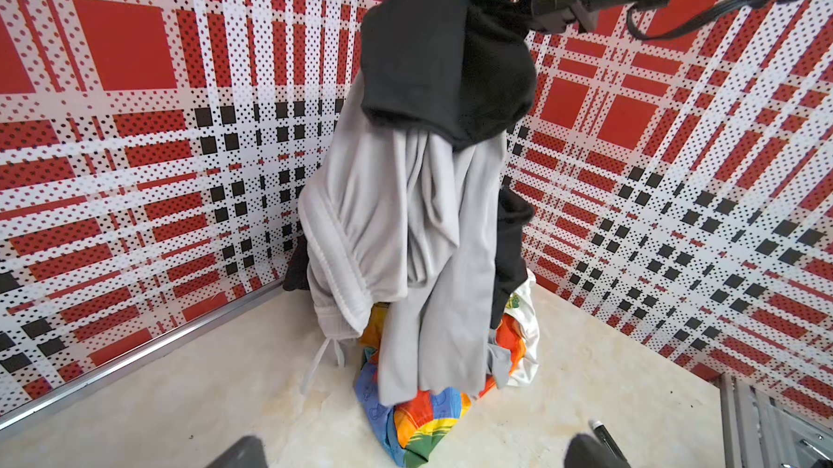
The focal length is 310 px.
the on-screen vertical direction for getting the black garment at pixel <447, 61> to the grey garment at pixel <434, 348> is down
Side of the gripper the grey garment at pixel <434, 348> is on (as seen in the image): right
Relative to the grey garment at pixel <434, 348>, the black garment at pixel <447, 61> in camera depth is closer.
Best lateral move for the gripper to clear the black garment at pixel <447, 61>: left.
